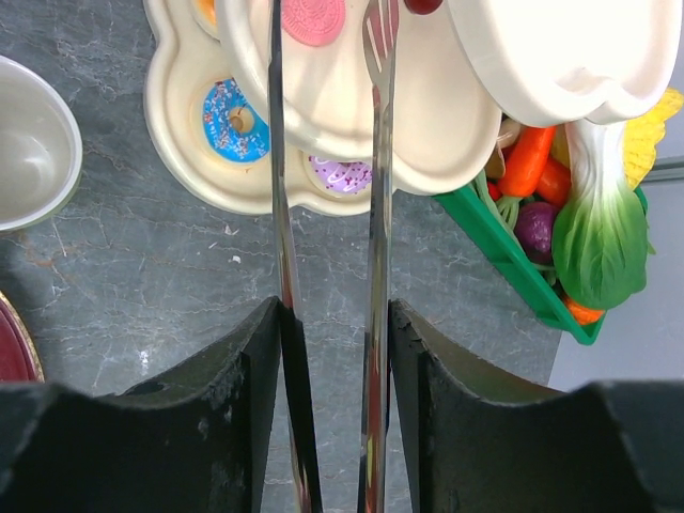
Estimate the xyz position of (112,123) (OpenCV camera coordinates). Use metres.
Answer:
(-0.165, -0.098, 0.302)

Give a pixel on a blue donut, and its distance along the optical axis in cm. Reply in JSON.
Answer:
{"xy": [233, 118], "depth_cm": 31.5}

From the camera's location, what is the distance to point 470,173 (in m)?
0.300

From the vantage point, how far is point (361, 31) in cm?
24.7

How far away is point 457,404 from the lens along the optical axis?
0.064m

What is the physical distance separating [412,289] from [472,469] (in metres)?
0.402

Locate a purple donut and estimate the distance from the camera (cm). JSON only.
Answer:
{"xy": [340, 176], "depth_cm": 36.4}

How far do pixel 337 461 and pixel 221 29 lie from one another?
1.268ft

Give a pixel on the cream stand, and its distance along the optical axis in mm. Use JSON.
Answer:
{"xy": [449, 128], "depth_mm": 294}

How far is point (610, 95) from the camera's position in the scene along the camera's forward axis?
18.3 cm

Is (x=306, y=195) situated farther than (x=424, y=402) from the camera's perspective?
Yes

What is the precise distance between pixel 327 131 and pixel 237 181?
0.438ft

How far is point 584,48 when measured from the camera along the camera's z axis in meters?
0.188

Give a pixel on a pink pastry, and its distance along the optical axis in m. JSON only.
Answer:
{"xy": [313, 16], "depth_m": 0.231}

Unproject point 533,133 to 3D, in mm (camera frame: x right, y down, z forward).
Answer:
(196, -126, 421)

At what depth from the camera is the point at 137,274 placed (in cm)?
31.5

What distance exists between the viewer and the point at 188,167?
1.041ft

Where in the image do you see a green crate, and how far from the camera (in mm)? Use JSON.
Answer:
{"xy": [502, 241], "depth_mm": 442}

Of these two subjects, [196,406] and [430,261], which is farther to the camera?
[430,261]

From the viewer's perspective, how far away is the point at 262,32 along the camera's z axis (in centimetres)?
21.0

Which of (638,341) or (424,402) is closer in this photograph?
(424,402)

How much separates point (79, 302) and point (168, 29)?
20.8cm
